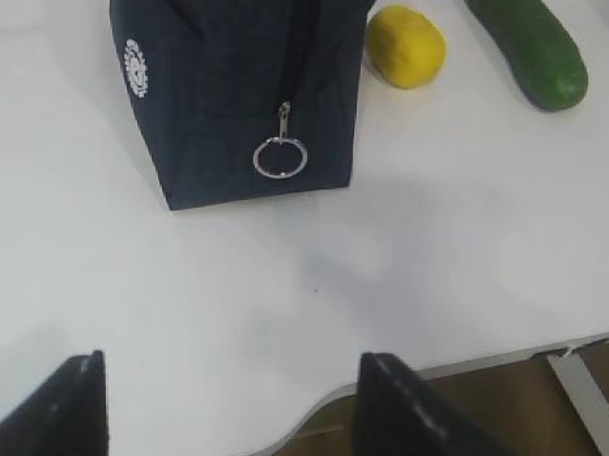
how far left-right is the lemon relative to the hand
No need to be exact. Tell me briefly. I'd say 5 inches right.
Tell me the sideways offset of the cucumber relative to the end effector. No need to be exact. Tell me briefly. Just about 8 inches right.
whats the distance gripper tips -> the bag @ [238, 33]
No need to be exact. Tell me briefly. Something like 8 inches.
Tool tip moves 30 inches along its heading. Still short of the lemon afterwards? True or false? False.
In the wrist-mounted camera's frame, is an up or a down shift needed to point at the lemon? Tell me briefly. Camera frame says up.
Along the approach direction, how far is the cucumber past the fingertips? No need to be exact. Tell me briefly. Still 14 inches.
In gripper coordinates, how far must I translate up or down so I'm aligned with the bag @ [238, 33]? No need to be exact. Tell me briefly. Move 2 inches up.
